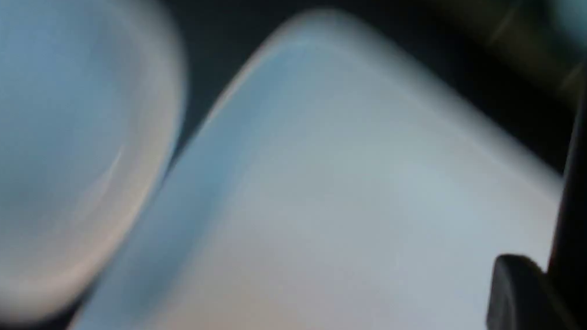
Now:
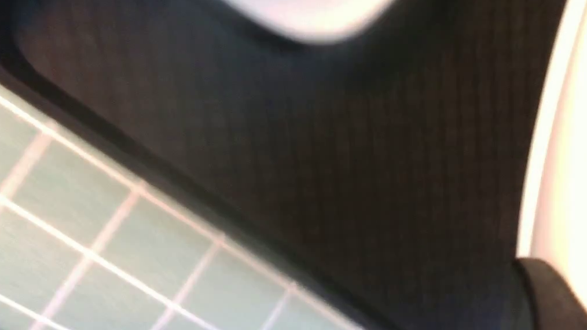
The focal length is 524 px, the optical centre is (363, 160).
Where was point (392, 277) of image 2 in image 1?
out of view
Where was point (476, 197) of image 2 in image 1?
out of view
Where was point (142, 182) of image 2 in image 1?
out of view
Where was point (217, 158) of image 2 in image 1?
out of view
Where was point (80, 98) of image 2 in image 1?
out of view
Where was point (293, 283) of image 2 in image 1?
out of view
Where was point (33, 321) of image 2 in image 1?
out of view
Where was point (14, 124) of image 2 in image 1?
out of view
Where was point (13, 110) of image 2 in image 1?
out of view
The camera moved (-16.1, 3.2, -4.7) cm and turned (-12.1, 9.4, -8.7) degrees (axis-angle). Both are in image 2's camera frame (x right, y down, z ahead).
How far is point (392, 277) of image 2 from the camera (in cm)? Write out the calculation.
In image 1: out of view, so can't triangulate
Estimated depth ≈ 31.1 cm
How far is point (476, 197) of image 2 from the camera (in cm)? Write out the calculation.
In image 1: out of view, so can't triangulate
Estimated depth ≈ 31.5 cm
